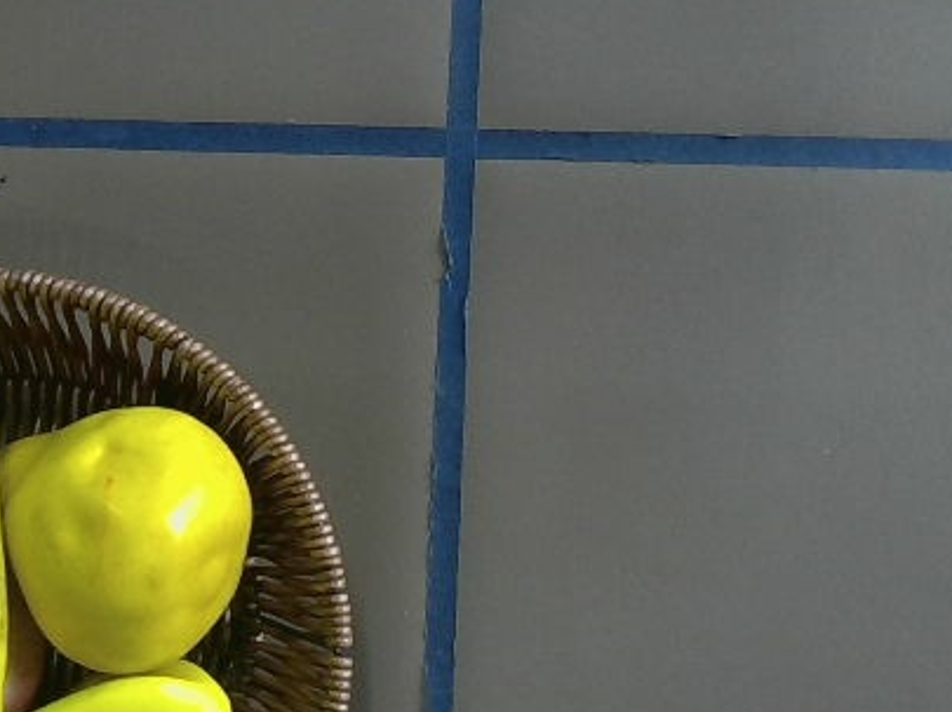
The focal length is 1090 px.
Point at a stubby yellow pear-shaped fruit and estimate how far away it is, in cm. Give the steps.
Pixel: (123, 501)
Endpoints: (92, 413), (174, 659)
Size in the image = √((174 - 92)² + (659 - 413)²) = 259 px
Actual size ≈ 7.4 cm
Distance from the camera = focal length · actual size / size in the image = 1090 · 7.4 / 259 = 31.1 cm
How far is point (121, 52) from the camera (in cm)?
37.3
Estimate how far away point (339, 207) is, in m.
0.369
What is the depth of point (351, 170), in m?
0.369
